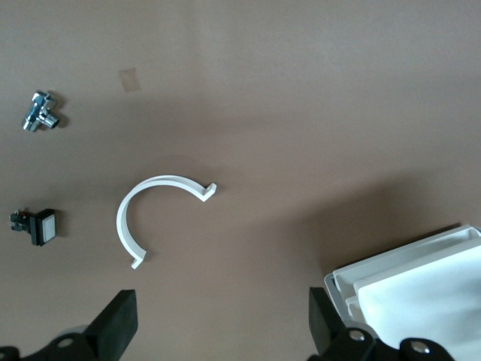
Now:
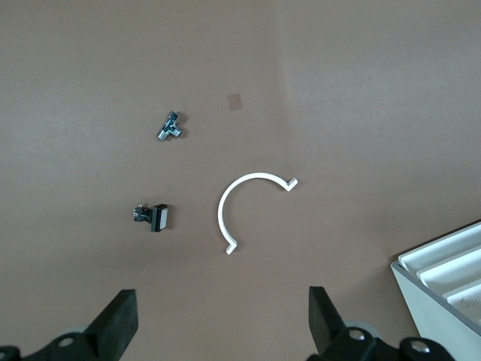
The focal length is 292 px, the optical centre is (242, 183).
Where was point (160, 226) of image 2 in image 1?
[43, 238]
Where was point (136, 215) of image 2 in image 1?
[12, 224]
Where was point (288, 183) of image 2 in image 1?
[205, 191]
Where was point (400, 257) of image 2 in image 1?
[334, 272]
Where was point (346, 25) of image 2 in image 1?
out of view
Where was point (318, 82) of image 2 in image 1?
[247, 56]
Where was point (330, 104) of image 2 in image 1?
[262, 88]
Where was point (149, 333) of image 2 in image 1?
hidden
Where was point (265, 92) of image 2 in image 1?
[172, 68]
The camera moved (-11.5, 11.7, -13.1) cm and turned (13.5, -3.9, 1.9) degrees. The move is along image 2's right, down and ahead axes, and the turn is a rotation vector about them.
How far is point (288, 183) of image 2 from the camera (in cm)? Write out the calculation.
Same point in image 1: (205, 191)
Lens distortion: small
Corrected for the turn = (205, 191) rotated by (-13.5, 3.9, -1.9) degrees = (226, 262)
Disparity in y = 262 - 183 = 79 px
Pixels from centre = 262 - 183 = 79 px
Depth = (focal length * move down - pixels from centre * move ahead) / disparity = (292 * 11.7 - 79 * (-13.1)) / 79 = (3416.4 - (-1034.9)) / 79 = 4451.3 / 79 = 56.3 cm
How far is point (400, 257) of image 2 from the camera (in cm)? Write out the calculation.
Same point in image 1: (334, 272)
Lens distortion: small
Corrected for the turn = (334, 272) rotated by (-13.5, 3.9, -1.9) degrees = (373, 354)
Disparity in y = 354 - 257 = 97 px
Pixels from centre = 354 - 183 = 171 px
Depth = (focal length * move down - pixels from centre * move ahead) / disparity = (292 * 11.7 - 171 * (-13.1)) / 97 = (3416.4 - (-2240.1)) / 97 = 5656.5 / 97 = 58.3 cm
